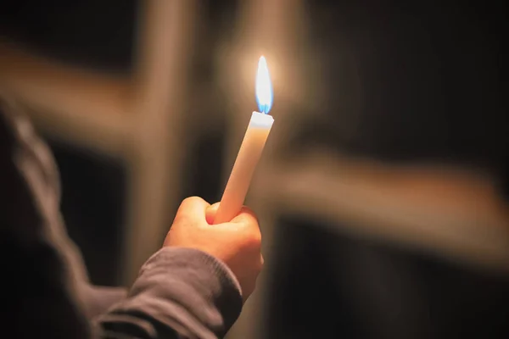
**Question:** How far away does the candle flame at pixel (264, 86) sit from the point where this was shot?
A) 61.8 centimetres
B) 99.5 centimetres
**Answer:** A)

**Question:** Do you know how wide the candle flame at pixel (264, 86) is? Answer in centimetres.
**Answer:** 1.3 centimetres

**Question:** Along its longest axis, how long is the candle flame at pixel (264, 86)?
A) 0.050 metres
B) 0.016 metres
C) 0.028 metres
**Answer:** A)

